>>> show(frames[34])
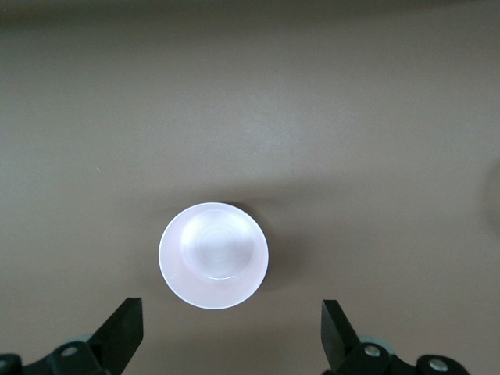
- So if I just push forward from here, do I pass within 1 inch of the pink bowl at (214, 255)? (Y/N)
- N.
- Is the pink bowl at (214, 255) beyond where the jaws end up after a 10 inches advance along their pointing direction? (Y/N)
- N.
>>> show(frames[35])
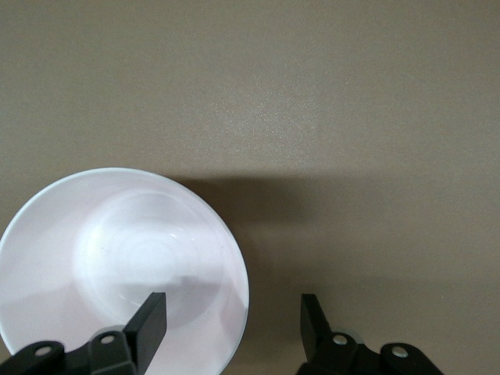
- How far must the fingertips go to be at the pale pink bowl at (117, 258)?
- About 3.0 inches.
